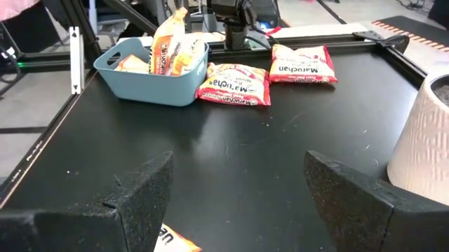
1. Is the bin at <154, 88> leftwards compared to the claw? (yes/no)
yes
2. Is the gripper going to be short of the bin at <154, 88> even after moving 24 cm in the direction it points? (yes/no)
yes
